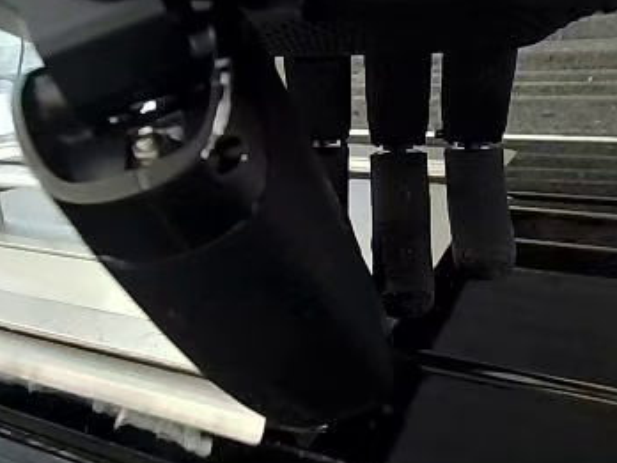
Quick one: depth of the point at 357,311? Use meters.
0.089 m
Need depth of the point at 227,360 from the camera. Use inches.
3.3 in
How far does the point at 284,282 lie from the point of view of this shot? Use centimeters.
7.5 cm
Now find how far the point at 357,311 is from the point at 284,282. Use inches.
0.8 in
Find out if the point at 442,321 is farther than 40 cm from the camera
No
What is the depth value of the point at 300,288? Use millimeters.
77 mm
